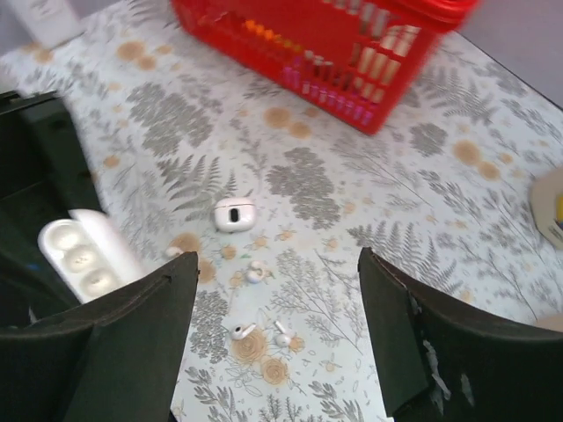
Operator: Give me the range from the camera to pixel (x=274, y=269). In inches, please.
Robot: 17.4 inches
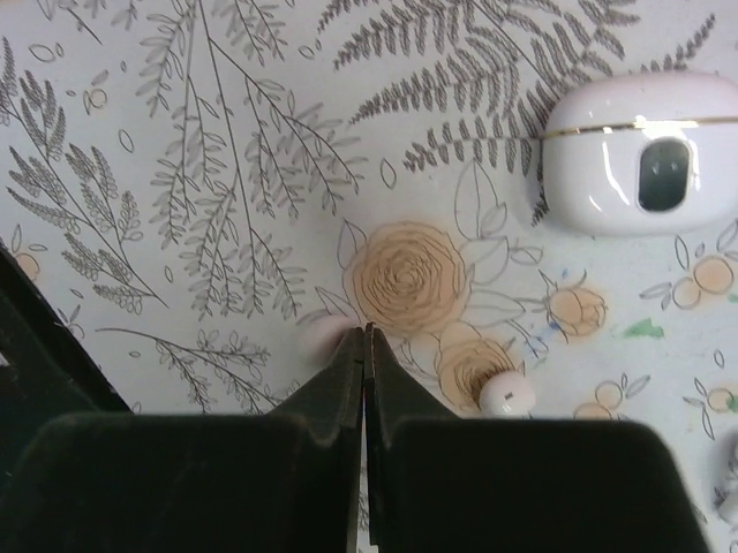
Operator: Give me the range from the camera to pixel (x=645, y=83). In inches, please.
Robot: 4.7 inches
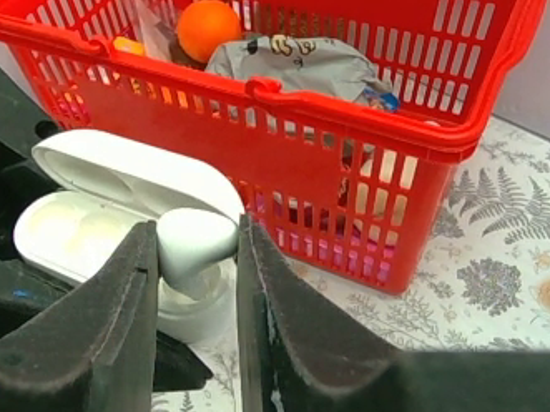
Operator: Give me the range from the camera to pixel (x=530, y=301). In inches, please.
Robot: 24.6 inches
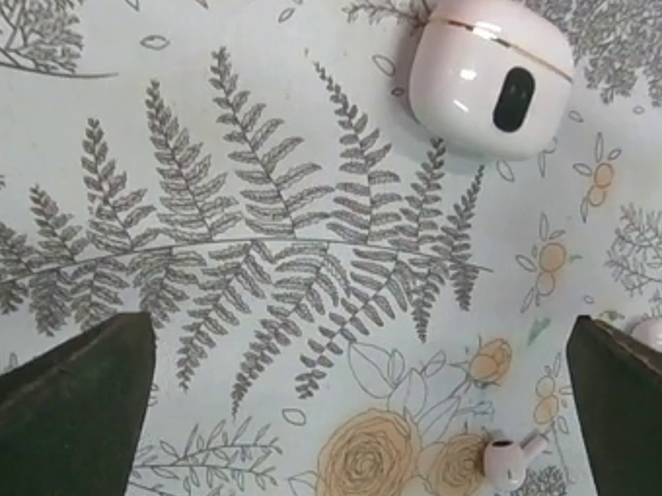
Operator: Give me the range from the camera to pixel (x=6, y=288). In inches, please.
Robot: 7.4 inches
